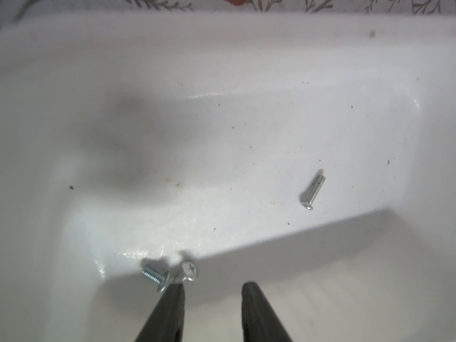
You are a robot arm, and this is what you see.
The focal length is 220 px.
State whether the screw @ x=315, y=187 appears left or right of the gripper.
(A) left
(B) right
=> B
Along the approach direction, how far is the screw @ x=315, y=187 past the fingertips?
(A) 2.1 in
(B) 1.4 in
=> A
